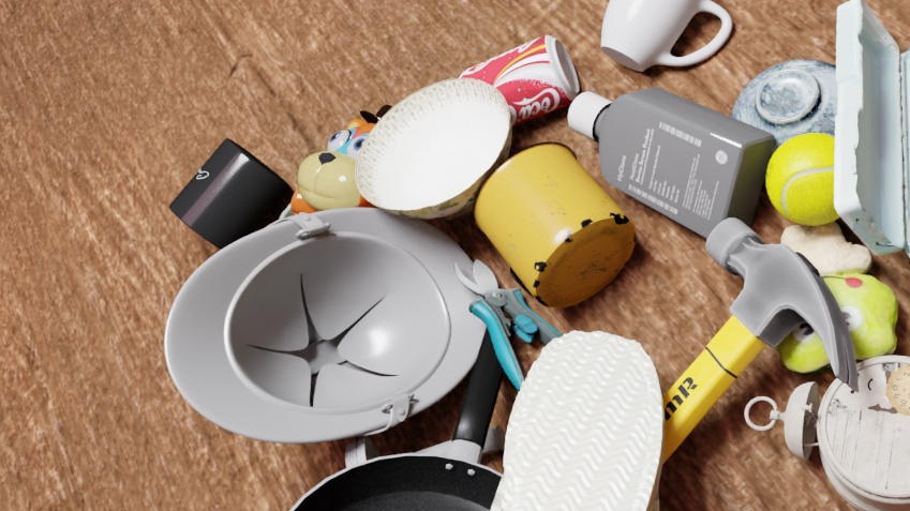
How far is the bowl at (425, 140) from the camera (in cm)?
83.5
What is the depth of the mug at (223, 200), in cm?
98.3
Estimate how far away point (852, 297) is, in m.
0.676
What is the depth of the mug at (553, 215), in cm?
78.8
